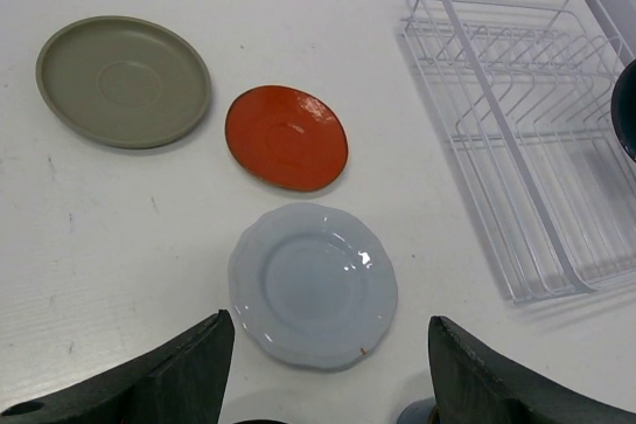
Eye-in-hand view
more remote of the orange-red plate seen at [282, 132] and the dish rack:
The dish rack
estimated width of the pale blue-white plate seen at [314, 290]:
14.6 cm
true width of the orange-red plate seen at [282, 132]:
12.1 cm
